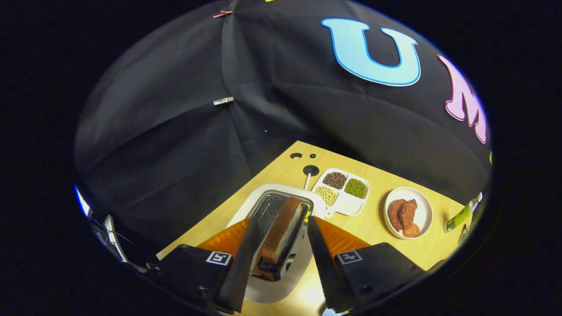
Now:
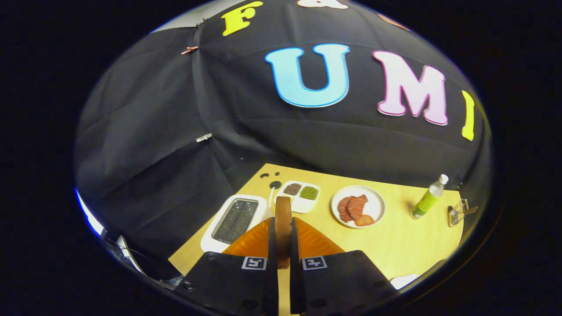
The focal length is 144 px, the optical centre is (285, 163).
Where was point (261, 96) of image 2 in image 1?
[311, 58]
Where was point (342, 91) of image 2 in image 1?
[414, 76]
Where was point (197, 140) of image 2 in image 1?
[215, 103]
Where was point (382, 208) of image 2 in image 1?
[428, 218]
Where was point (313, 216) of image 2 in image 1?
[361, 220]
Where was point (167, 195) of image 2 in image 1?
[167, 169]
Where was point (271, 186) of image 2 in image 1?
[305, 171]
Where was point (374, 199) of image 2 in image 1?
[422, 206]
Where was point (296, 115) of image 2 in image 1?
[354, 88]
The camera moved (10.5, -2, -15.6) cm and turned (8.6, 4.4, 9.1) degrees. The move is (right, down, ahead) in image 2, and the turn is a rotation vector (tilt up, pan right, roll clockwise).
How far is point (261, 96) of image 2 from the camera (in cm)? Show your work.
Same point in image 1: (311, 58)
Lens distortion: too large to triangulate
Estimated depth ≈ 58.2 cm
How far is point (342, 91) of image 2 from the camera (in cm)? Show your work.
Same point in image 1: (414, 76)
Lens distortion: too large to triangulate
Estimated depth ≈ 43.0 cm
